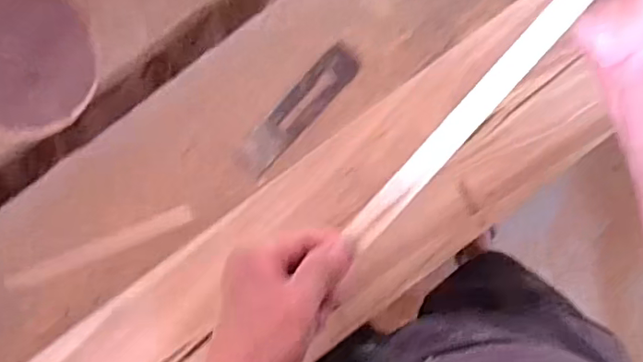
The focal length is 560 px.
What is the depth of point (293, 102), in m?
0.62
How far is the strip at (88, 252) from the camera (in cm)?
62.2
